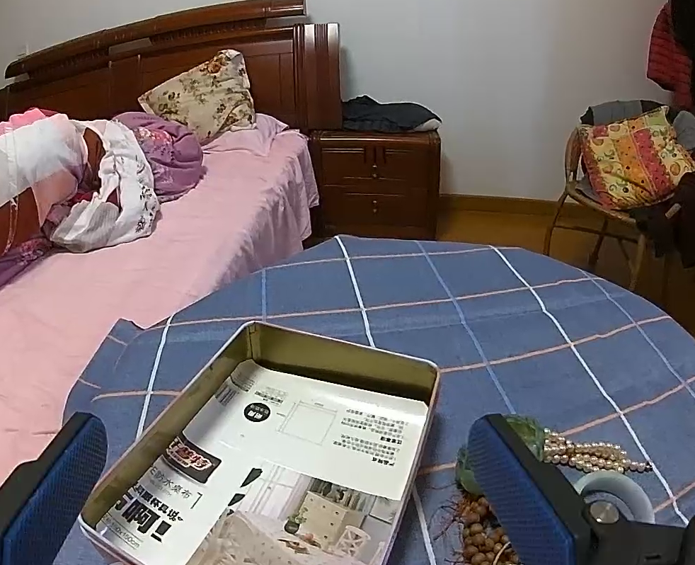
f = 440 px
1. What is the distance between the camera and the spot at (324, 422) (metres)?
0.298 m
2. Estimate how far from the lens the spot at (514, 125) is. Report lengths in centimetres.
199.4 cm
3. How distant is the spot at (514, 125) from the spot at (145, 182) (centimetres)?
176.7 cm
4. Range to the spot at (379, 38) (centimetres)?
181.8 cm
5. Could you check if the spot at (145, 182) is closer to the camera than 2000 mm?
yes
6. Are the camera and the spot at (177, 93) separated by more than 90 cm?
yes
